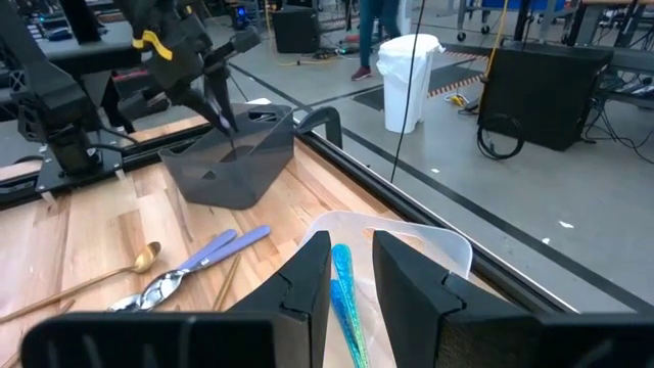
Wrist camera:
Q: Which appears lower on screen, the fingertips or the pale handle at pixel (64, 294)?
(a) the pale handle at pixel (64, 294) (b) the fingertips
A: a
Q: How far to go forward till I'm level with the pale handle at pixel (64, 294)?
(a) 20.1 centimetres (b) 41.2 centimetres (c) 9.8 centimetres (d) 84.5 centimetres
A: a
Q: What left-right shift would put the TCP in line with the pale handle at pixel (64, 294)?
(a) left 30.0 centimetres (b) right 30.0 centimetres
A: a
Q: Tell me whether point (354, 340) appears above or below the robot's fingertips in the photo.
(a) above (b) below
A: b
